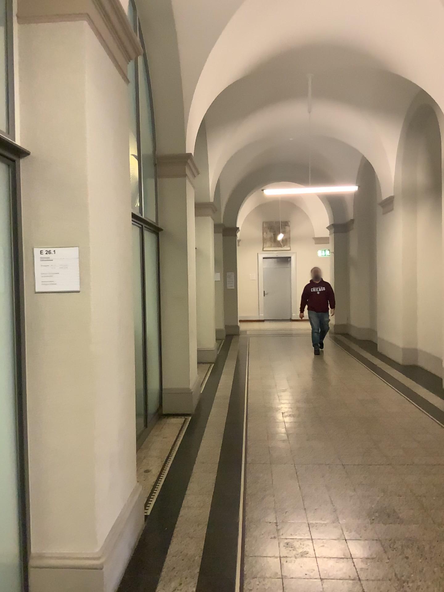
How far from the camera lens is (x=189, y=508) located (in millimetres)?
3326

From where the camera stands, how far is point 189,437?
4.82 m

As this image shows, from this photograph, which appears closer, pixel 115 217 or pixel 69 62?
pixel 69 62

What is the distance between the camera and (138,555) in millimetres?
2811

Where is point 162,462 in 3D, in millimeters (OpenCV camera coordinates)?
(-496, 1449, 4121)

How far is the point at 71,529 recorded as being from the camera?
7.65 feet

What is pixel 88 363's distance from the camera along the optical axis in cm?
230

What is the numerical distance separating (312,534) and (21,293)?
86.5 inches

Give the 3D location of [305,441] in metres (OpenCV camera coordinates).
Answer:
(0.79, 1.43, 4.63)

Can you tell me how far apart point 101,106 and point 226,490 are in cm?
272

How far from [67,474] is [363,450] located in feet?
9.56

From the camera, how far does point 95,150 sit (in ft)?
7.78

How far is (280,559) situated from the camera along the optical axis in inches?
108

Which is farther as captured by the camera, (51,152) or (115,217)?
(115,217)

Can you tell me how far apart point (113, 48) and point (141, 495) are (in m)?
2.86

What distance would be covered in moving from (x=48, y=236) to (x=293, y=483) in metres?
2.60

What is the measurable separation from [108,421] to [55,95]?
5.40 feet

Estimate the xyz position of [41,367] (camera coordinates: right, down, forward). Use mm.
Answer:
(-846, 368, 2318)

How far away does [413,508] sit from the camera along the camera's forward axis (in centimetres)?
330

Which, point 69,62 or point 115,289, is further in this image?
point 115,289

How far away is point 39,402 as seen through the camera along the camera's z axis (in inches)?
91.6
